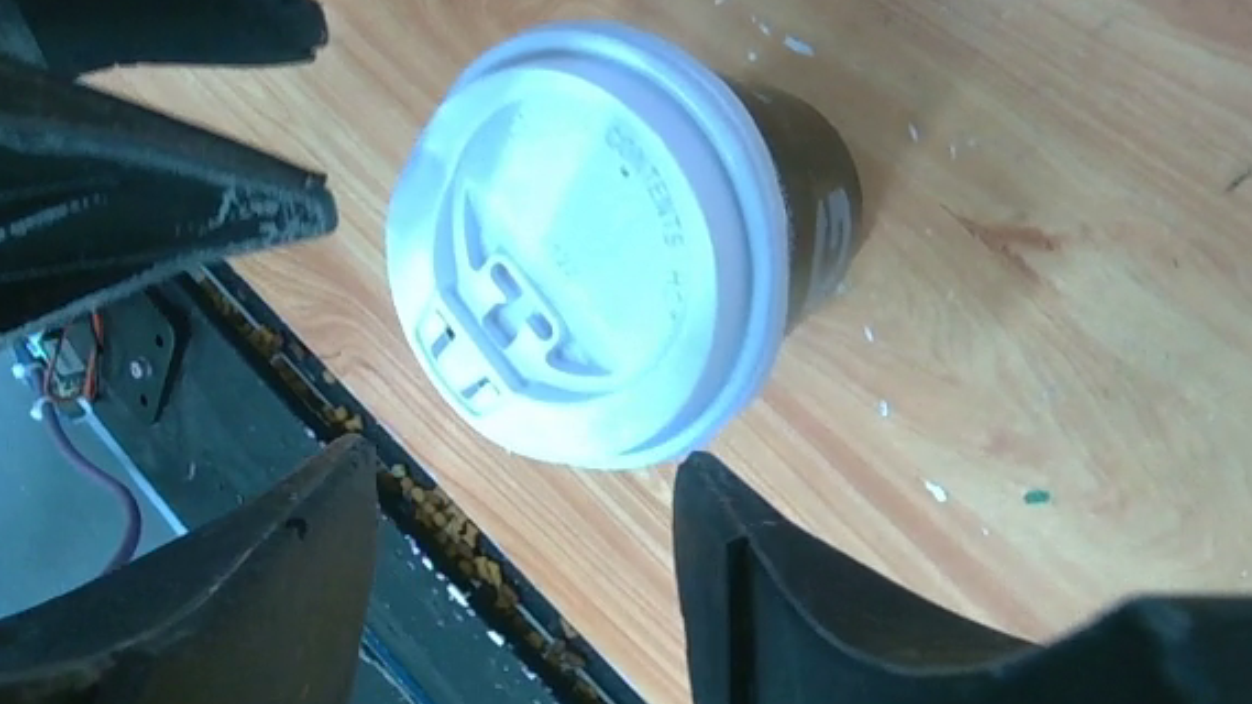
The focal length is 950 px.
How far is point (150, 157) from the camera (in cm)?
14.9
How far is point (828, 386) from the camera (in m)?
0.268
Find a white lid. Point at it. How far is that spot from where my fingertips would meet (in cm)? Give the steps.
Where the fingertips would meet: pixel (522, 459), depth ≈ 14.9 cm
White lid: pixel (586, 207), depth ≈ 17.4 cm
Forward = object depth - fingertip depth = 17.4 - 14.9 = 2.5 cm
Right of the fingertips ≈ 1.1 cm
Down from the fingertips ≈ -4.3 cm
Straight-line distance = sqrt(forward^2 + right^2 + down^2) = sqrt(2.5^2 + 1.1^2 + (-4.3)^2) = 5.1 cm
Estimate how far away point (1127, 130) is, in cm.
21.1
